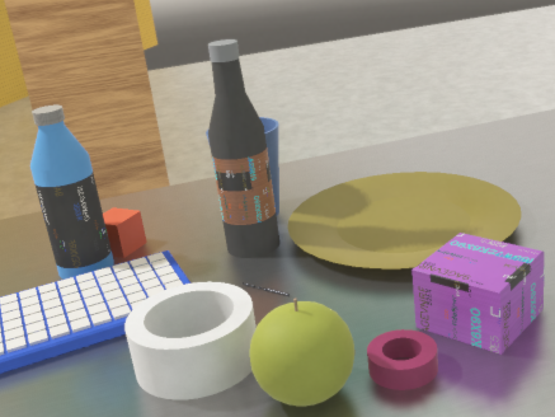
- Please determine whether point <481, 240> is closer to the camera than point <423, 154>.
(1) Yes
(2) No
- (1) Yes
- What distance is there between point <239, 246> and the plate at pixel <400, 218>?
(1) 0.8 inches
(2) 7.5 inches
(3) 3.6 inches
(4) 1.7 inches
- (2) 7.5 inches
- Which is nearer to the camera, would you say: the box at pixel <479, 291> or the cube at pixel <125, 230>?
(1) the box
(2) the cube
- (1) the box
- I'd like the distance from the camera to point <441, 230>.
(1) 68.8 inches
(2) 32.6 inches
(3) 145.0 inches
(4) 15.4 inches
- (2) 32.6 inches
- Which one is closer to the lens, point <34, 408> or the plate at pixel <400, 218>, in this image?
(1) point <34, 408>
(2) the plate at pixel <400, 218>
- (1) point <34, 408>
